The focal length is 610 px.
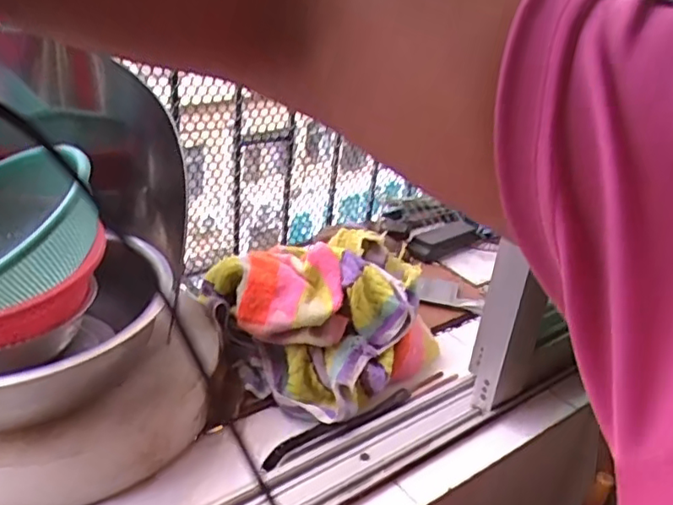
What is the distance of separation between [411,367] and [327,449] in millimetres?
211

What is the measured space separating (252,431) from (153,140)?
0.397 meters

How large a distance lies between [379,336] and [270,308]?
6.26 inches

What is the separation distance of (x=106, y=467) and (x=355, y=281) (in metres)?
0.371

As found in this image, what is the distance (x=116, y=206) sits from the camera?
2.889ft

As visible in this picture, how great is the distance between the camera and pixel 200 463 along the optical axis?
716mm

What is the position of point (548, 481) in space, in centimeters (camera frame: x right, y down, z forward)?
(30.1, 32.5, 86.1)

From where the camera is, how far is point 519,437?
2.574 feet

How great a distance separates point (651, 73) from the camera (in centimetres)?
16.8

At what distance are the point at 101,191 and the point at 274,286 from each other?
0.289 m

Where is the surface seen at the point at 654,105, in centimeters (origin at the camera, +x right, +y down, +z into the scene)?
(8.8, -4.1, 16.7)

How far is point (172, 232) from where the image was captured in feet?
2.866

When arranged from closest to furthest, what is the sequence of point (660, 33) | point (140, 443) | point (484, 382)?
point (660, 33) → point (140, 443) → point (484, 382)

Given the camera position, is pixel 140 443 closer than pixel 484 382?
Yes

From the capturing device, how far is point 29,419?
61.2 centimetres

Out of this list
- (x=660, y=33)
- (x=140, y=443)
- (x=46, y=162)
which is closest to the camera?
(x=660, y=33)

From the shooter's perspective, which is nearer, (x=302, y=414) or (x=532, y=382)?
(x=302, y=414)

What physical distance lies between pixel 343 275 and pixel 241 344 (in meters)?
0.167

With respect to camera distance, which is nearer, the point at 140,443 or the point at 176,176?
the point at 140,443

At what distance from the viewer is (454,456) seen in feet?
2.394

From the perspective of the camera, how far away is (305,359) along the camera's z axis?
0.810 meters

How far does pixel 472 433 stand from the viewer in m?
0.776

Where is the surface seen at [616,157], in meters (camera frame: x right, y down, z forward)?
(0.080, -0.027, 0.174)
